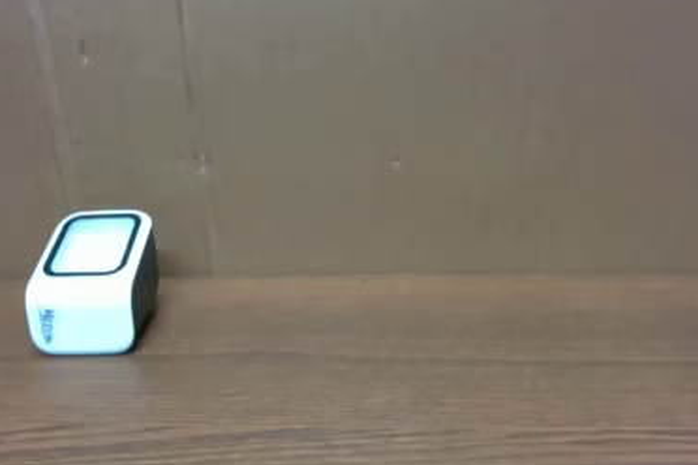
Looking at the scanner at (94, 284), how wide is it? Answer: 11.0 cm
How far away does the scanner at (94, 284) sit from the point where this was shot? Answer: 49.8 cm
